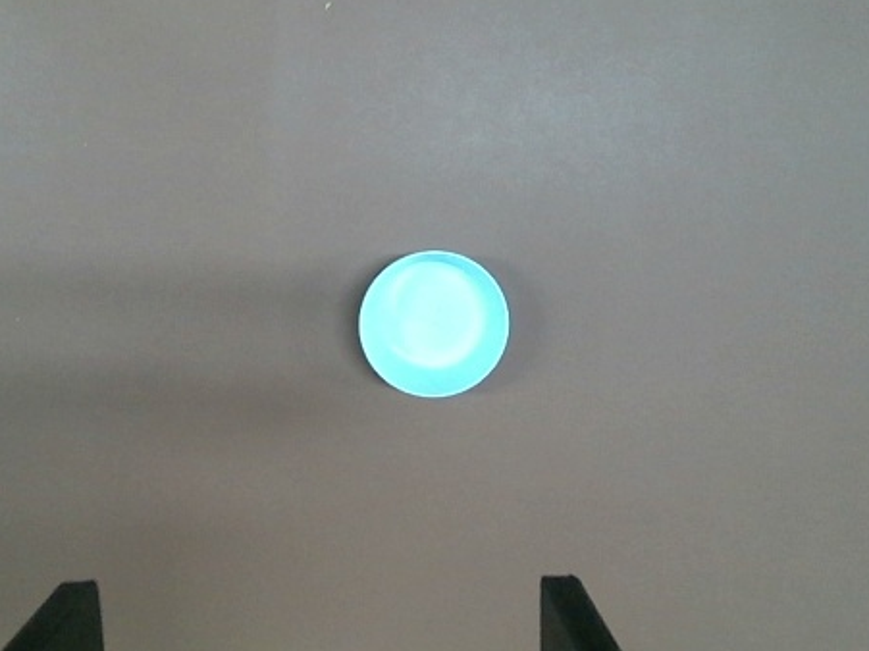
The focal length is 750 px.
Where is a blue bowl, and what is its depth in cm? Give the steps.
Location: (434, 326)
Opposite edges: (357, 324), (509, 324)
Size in the image = 509 − 357 = 152 px
Real size ≈ 12.5 cm
Distance = focal length × real size / size in the image = 750 × 12.5 / 152 = 61.7 cm
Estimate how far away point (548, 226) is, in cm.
62.3
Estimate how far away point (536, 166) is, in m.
0.615
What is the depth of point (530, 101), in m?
0.606
